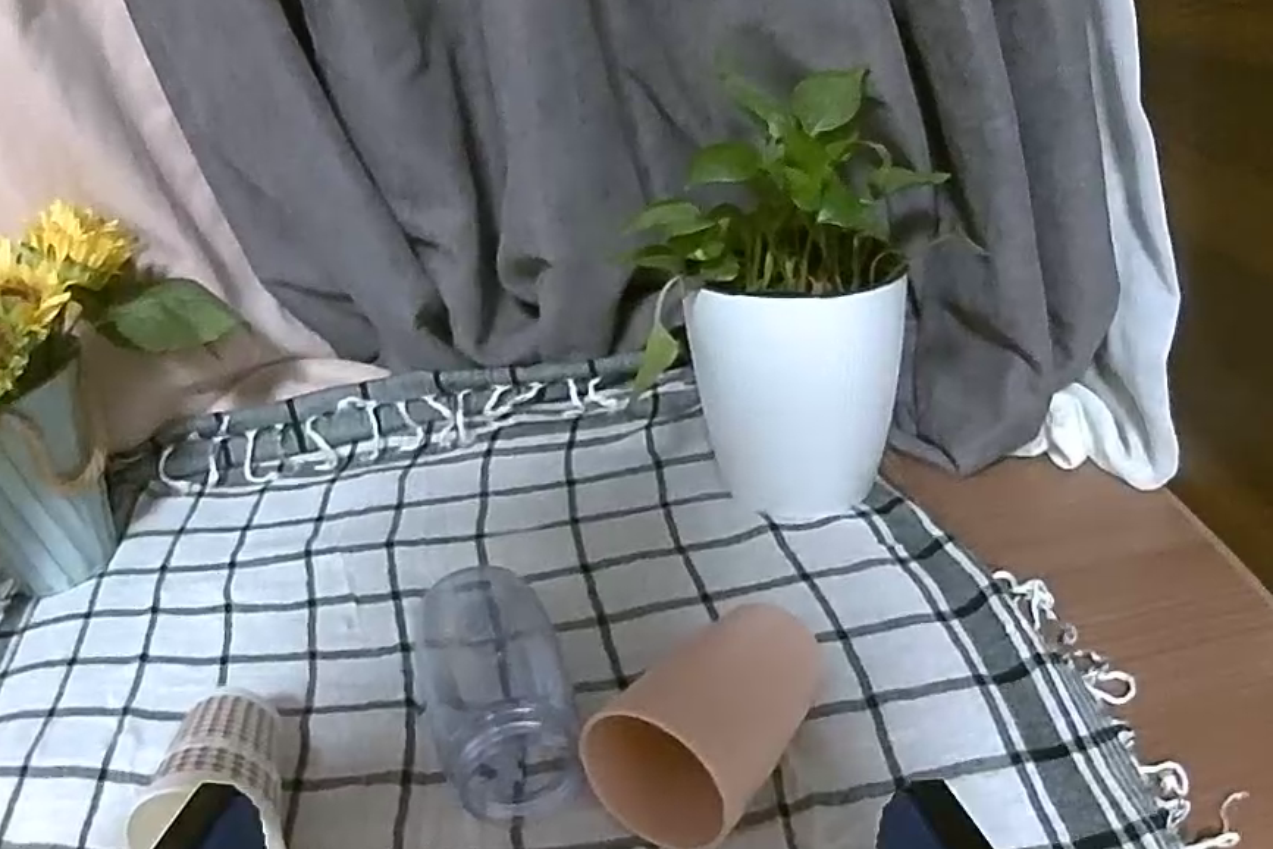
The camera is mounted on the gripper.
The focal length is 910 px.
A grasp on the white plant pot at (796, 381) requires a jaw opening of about 12.0cm.
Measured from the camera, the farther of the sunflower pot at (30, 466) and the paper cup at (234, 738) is the sunflower pot.
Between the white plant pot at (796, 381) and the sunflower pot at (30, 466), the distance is 51.5cm.
